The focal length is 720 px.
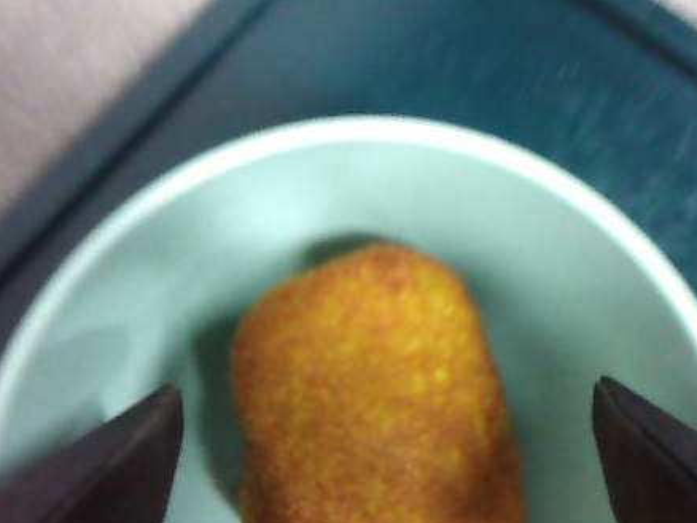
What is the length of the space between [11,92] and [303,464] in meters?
0.125

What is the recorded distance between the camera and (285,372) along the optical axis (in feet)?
0.450

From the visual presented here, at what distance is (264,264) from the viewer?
162 mm

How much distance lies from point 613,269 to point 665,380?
2.3 cm

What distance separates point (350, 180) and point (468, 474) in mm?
60

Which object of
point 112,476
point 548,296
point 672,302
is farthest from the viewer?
point 548,296

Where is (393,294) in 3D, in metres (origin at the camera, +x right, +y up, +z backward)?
(0.009, -0.006, -0.139)

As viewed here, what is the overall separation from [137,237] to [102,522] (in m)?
0.050

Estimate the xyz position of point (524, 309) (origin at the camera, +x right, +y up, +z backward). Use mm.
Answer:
(39, -11, -159)

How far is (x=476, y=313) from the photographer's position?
0.502 feet

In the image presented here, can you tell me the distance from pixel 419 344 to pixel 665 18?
0.414 ft

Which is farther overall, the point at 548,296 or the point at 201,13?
the point at 201,13

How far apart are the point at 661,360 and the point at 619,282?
1.6 centimetres

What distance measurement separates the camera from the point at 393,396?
0.132 meters

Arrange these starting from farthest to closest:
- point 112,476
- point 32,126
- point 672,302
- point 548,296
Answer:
point 32,126 > point 548,296 > point 672,302 > point 112,476

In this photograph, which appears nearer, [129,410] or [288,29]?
[129,410]

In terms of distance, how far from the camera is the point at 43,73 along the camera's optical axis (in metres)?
0.190

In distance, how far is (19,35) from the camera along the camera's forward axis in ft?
0.632

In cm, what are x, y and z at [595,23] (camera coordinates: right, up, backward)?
(6.9, 6.7, -19.7)

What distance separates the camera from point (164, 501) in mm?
118

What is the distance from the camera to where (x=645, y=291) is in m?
0.133

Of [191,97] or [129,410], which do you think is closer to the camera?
[129,410]

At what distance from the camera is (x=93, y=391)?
14.2 centimetres
